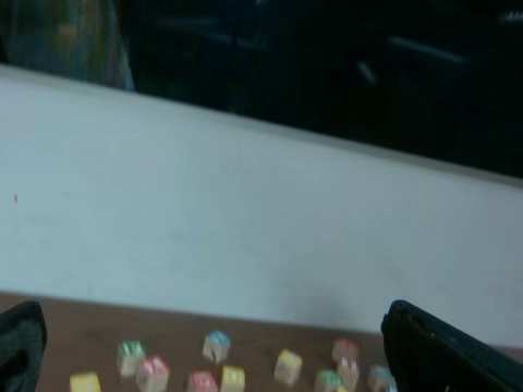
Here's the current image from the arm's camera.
From where the camera stands, is the block at pixel (217, 342) or the cube at pixel (155, 370) closer?

Pretty sure it's the cube.

